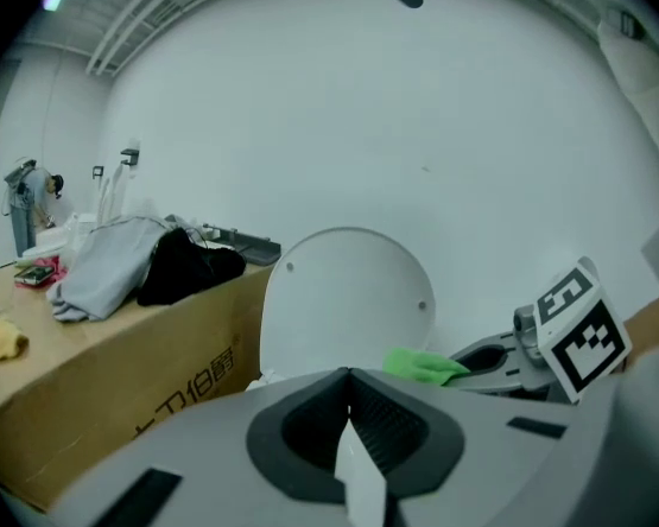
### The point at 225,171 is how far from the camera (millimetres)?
639 millimetres

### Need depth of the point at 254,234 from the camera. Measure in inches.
25.3 inches

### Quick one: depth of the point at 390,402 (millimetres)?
62 millimetres

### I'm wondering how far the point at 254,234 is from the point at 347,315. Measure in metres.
0.479 metres

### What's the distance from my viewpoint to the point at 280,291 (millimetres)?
372 millimetres

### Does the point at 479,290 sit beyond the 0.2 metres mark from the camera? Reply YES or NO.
YES

